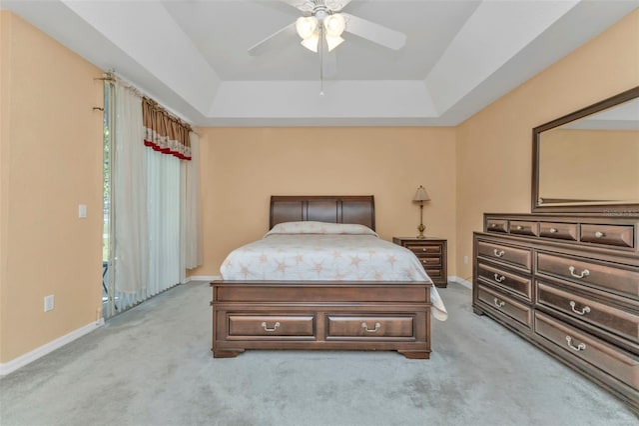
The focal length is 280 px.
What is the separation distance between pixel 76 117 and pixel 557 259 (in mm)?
4155

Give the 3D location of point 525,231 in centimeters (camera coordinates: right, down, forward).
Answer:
(185, 17, 253)

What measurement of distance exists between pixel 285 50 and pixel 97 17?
1777mm

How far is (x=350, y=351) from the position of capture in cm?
222

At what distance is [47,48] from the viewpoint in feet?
7.40

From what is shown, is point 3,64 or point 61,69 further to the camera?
point 61,69

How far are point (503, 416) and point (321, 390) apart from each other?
3.32 ft

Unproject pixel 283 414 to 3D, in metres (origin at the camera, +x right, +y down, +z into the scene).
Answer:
(-0.20, 1.11, 1.55)

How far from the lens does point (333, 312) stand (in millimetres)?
2154

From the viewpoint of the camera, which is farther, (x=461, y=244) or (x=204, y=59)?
(x=461, y=244)

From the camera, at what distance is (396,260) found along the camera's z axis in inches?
87.7

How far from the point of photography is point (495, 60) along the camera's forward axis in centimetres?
273

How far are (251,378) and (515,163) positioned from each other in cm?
349

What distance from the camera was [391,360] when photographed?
2100mm

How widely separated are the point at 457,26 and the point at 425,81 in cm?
116

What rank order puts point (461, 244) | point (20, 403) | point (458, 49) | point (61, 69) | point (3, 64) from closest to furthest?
1. point (20, 403)
2. point (3, 64)
3. point (61, 69)
4. point (458, 49)
5. point (461, 244)

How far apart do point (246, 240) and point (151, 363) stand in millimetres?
2679

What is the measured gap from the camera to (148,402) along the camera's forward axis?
64.9 inches

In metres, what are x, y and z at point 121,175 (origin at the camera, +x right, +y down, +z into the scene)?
(-2.06, -0.39, 2.93)

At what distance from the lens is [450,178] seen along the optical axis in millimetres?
4707

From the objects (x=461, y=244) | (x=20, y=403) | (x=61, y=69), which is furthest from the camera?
(x=461, y=244)

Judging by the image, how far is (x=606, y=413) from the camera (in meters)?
1.57

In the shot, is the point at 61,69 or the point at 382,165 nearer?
the point at 61,69
